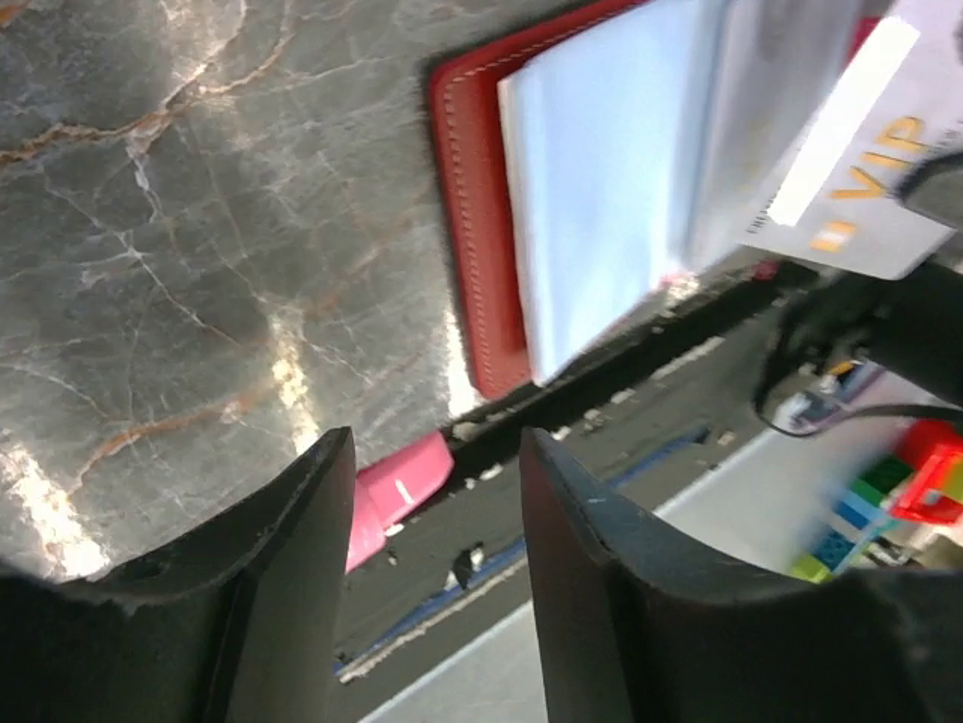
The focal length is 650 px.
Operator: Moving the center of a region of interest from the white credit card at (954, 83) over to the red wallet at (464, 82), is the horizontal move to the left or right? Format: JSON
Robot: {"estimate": "left"}
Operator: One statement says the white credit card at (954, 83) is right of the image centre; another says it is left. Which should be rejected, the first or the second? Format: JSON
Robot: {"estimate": "the second"}
